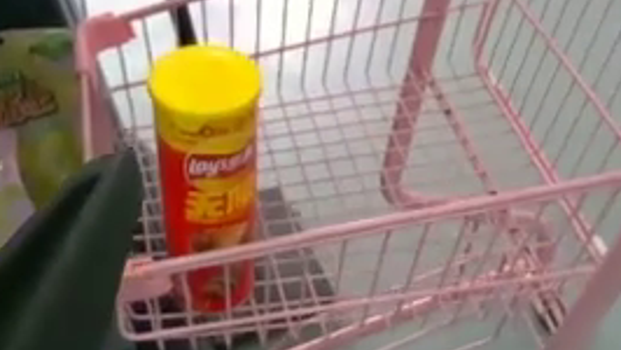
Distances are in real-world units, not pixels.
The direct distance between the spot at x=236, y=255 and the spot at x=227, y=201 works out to 1.8 in.
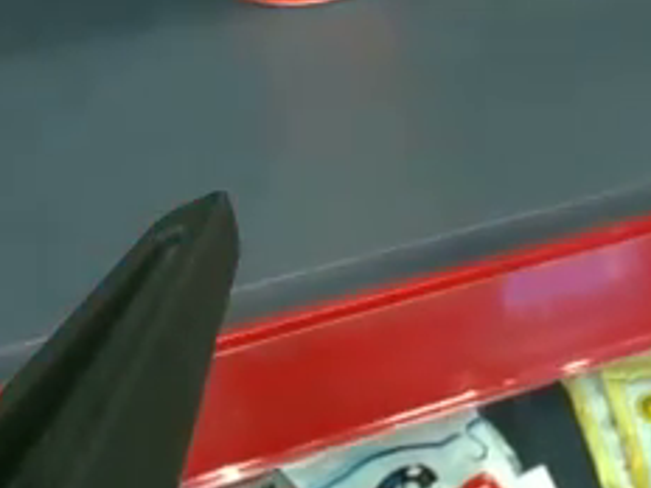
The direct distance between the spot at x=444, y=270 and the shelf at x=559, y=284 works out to 1.3 in.
